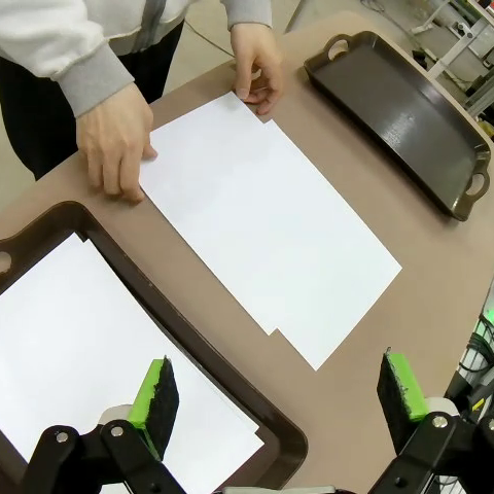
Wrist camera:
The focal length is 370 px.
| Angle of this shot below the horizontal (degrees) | 63 degrees |
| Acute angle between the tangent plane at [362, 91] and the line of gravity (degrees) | 90 degrees |
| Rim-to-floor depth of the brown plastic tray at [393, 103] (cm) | 2.6 cm |
